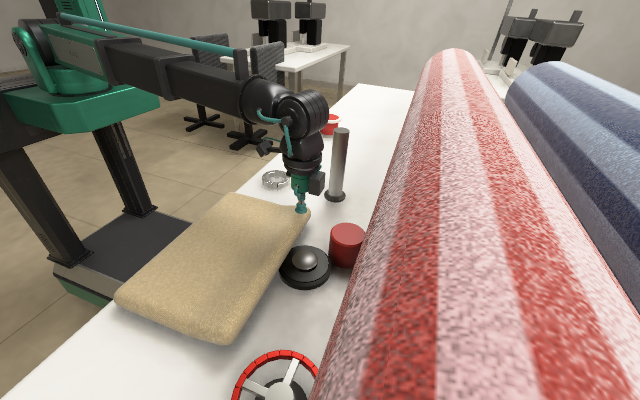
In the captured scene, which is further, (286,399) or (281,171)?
(281,171)

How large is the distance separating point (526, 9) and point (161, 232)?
462.2 cm

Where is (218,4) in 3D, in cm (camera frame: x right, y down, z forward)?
(-170.0, -327.4, 463.9)

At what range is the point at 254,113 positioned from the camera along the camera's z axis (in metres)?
0.450

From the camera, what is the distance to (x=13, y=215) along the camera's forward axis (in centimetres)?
172.7

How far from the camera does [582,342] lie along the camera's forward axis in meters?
0.150

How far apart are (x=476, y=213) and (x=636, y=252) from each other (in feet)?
1.159

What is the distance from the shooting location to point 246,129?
2590 millimetres

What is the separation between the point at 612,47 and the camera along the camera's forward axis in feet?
10.893

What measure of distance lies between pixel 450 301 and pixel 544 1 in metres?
4.743

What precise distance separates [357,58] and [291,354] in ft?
15.457

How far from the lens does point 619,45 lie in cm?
329.1

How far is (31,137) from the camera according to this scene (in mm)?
885

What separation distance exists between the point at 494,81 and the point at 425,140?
2.282 m

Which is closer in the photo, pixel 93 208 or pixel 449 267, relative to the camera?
pixel 449 267

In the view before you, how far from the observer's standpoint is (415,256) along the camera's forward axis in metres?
0.228

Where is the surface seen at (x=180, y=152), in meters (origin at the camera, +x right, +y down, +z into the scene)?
(-1.270, -0.432, 2.521)

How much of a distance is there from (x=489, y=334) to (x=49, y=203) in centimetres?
137.9

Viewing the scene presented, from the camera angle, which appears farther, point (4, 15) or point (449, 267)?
point (4, 15)

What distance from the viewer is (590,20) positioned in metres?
3.264

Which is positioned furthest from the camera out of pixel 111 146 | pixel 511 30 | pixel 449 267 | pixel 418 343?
pixel 511 30

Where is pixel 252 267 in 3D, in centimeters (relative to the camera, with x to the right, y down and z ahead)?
(-11.2, 11.2, 46.1)

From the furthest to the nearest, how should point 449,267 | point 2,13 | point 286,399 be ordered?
point 2,13 > point 286,399 > point 449,267
